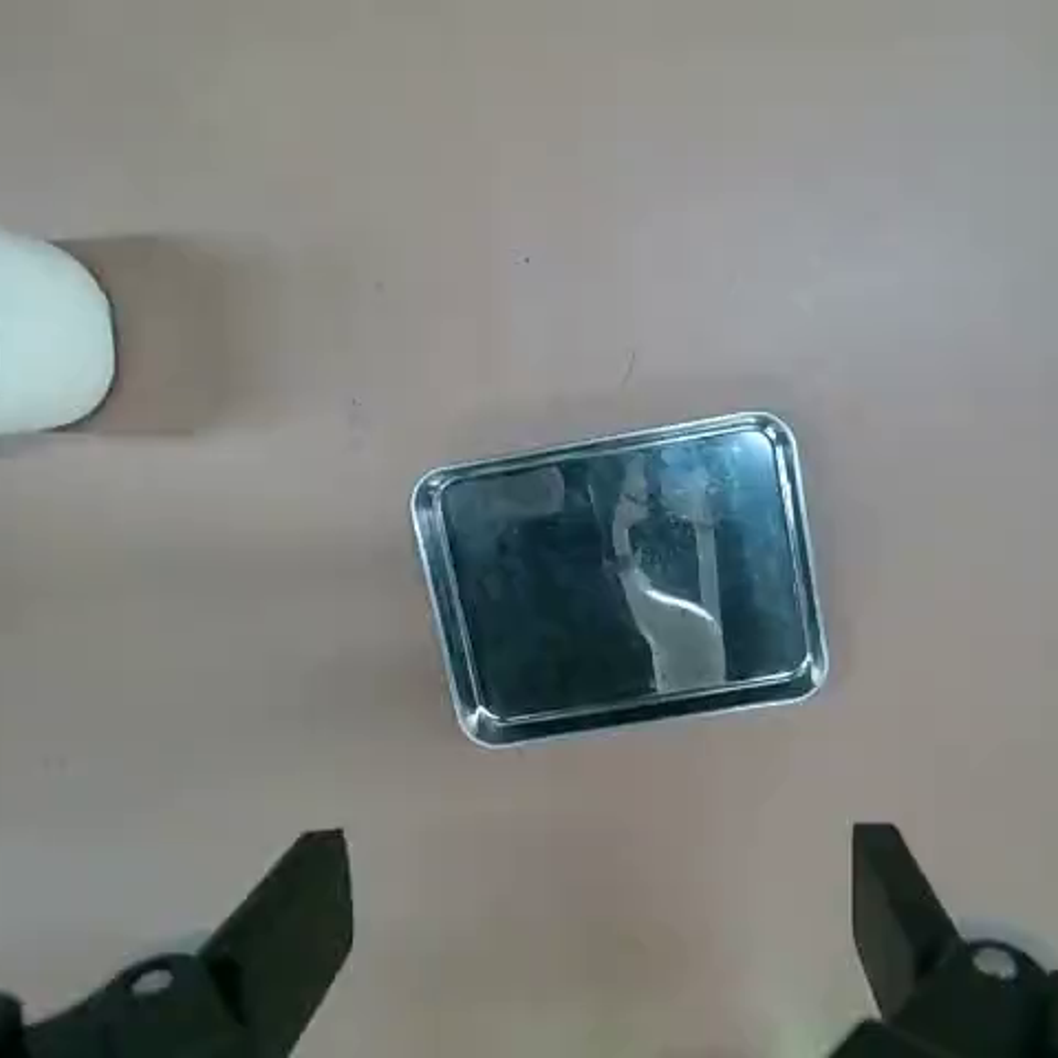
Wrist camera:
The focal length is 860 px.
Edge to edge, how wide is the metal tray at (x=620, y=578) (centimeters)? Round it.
27

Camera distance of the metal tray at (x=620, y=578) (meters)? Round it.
0.60

